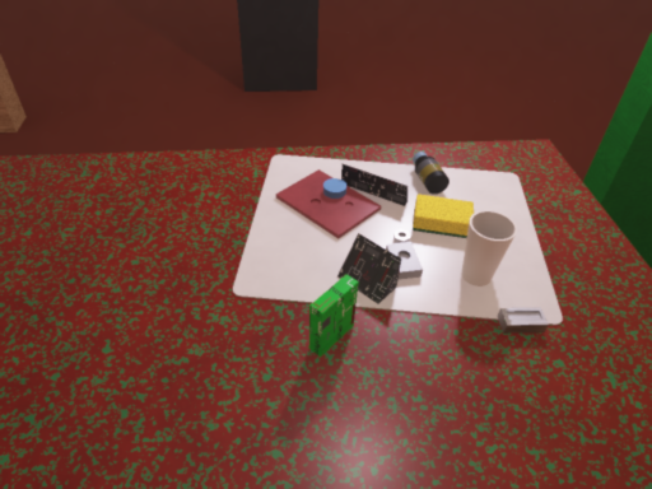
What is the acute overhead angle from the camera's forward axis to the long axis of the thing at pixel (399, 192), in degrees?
62°.

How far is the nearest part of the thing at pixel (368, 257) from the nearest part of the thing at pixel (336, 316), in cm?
6 cm.

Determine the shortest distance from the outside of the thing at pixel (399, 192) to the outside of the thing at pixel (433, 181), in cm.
5 cm.

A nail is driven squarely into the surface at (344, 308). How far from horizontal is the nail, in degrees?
0°.

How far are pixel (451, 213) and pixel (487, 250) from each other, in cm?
16 cm.

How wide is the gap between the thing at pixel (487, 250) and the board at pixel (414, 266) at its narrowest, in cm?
7 cm.

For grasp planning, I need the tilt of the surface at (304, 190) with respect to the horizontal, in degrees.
0°.

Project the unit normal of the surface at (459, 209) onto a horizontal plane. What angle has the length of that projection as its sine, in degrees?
0°.

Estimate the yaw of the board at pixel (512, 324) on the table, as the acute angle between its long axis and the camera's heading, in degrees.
85°.

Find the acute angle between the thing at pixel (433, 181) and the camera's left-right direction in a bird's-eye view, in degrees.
75°.

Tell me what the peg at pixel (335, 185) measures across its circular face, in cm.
4 cm.

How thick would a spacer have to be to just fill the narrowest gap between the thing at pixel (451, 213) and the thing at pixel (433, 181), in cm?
4 cm.

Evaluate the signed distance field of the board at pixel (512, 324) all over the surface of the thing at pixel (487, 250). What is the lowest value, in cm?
6 cm.

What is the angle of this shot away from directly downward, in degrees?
47°.

